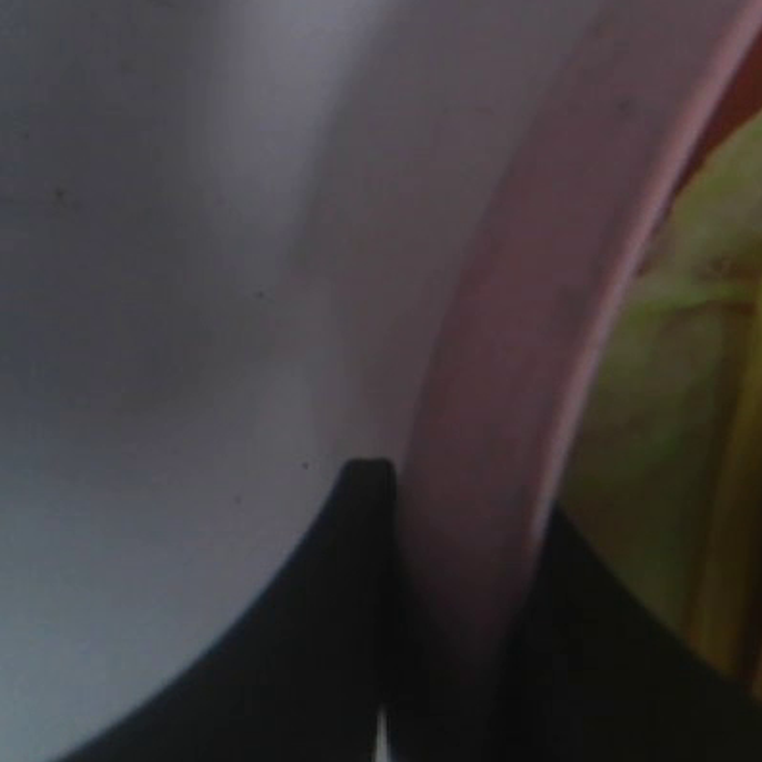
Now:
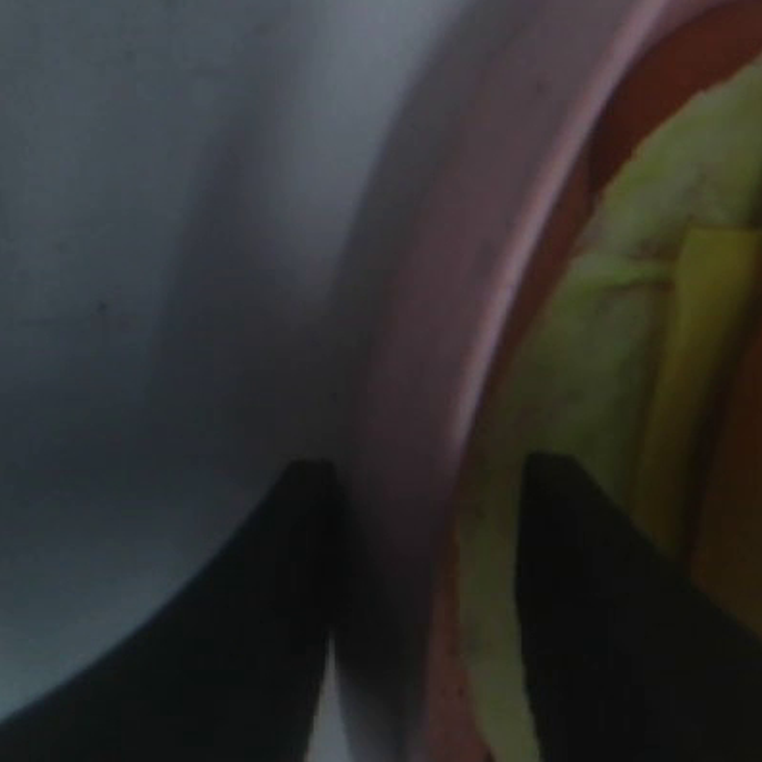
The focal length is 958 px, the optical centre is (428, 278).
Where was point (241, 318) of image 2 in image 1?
[177, 215]
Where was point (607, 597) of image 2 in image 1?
on the gripper
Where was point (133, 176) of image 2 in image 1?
[88, 81]
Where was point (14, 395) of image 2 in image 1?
out of view
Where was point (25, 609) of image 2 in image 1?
out of view
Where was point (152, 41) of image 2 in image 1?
out of view
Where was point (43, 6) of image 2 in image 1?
out of view
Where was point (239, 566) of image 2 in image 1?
on the gripper
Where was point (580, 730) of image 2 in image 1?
on the gripper
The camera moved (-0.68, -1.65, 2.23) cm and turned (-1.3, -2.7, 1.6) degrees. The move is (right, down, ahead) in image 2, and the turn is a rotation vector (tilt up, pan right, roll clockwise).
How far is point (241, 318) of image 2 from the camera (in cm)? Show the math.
In image 1: (177, 215)
Lens distortion: small
Without the rotation = (177, 215) rotated by (1.3, 2.7, -1.6) degrees = (222, 200)
Parallax in y = 200 - 318 = -118 px
Pixels from centre = 200 - 278 = -78 px
Depth = (focal length * move down - pixels from centre * move ahead) / parallax = (958 * (-1.65) - (-78) * 2.23) / (-118) = (-1580.7 - (-173.94)) / (-118) = -1406.76 / (-118) = 11.9 cm
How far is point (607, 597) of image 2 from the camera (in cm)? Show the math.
In image 1: it moves with the camera, so can't triangulate
Depth ~ 8.4 cm
